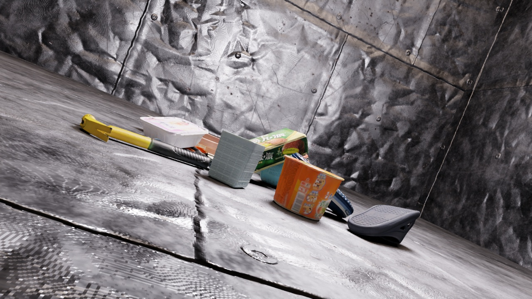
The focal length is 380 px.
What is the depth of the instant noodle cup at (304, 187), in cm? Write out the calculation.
Edges: (284, 155), (342, 181)
Real span across the view ≈ 15.0 cm
Span in pixels = √((342 - 284)² + (181 - 155)²) = 64 px
Depth = focal length · real span / span in pixels = 380 · 15.0 / 64 = 89.1 cm
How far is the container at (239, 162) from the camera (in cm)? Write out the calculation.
Edges: (244, 137), (225, 184)
Real span across the view ≈ 11.7 cm
Span in pixels = √((244 - 225)² + (184 - 137)²) = 51 px
Depth = focal length · real span / span in pixels = 380 · 11.7 / 51 = 87.2 cm
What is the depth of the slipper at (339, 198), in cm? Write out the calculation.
Edges: (293, 153), (349, 215)
Real span across the view ≈ 22.7 cm
Span in pixels = √((349 - 293)² + (215 - 153)²) = 84 px
Depth = focal length · real span / span in pixels = 380 · 22.7 / 84 = 102.7 cm
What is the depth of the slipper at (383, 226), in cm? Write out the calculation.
Edges: (349, 217), (410, 229)
Real span across the view ≈ 16.1 cm
Span in pixels = √((410 - 349)² + (229 - 217)²) = 62 px
Depth = focal length · real span / span in pixels = 380 · 16.1 / 62 = 98.7 cm
